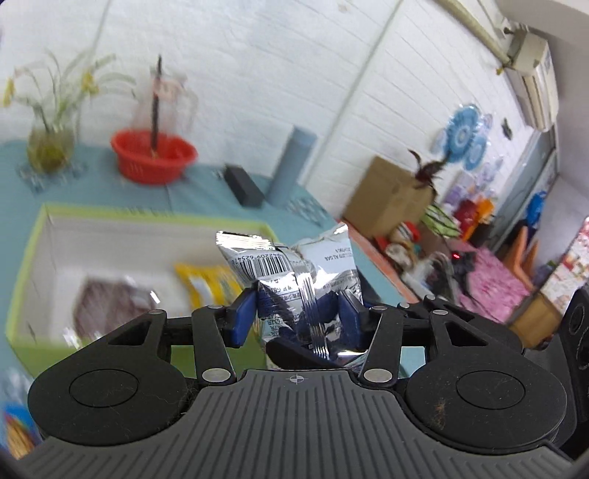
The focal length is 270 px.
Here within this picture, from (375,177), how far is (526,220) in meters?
2.617

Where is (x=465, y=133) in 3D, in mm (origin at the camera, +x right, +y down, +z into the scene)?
(781, -459, 1072)

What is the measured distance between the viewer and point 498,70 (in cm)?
83.5

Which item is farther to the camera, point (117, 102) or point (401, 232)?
point (401, 232)

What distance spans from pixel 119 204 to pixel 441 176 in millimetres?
1281

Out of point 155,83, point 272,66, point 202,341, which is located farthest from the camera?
point 272,66

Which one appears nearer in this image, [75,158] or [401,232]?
[75,158]

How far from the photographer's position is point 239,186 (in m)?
0.578

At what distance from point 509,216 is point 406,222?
2121 millimetres

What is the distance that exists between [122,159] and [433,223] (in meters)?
1.041

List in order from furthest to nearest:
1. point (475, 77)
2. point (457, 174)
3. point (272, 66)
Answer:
point (457, 174)
point (475, 77)
point (272, 66)

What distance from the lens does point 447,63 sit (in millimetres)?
771

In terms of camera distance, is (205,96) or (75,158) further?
(205,96)

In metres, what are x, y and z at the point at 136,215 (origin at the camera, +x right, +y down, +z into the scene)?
(-0.176, -0.017, 0.258)

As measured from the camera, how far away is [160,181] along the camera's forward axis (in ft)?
1.553

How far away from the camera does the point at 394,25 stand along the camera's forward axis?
602 mm

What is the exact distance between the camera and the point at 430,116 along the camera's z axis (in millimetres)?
906

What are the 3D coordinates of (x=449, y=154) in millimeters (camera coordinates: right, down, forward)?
(528, -269, 844)

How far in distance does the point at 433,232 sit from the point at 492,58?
0.888 m

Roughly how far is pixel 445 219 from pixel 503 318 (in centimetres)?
55.8

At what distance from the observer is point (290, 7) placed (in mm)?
486

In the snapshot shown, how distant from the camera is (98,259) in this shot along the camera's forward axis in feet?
0.839

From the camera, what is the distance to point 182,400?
50 millimetres
